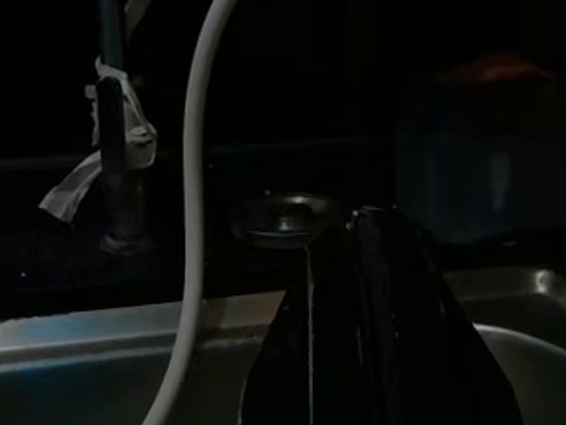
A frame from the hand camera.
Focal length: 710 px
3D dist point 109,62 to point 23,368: 18.0cm
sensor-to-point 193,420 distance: 41.4cm
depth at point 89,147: 47.8cm
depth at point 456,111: 42.4cm
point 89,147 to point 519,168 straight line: 28.7cm
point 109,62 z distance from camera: 41.0cm
